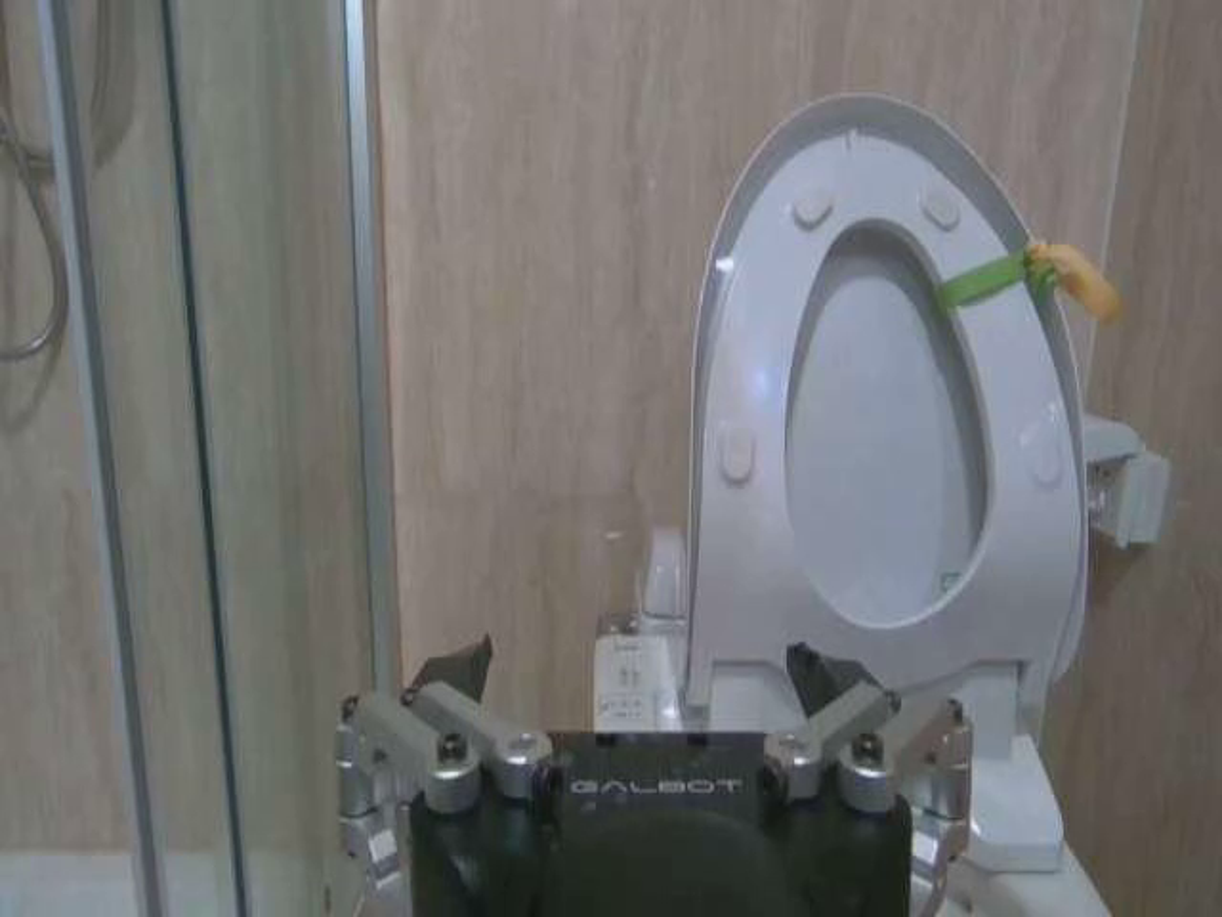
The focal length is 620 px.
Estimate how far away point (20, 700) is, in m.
0.925
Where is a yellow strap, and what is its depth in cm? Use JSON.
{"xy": [1079, 277], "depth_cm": 58.3}
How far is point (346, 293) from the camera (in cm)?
84.3
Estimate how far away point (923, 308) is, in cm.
64.1
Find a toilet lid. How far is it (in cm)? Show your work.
Pixel: (888, 520)
Endpoints: (694, 399), (1075, 399)
Apparent size = 1075 − 694 = 381 px
Physical size ≈ 37.1 cm
Distance from the camera = focal length × physical size ÷ apparent size = 620 × 37.1 ÷ 381 = 60.4 cm
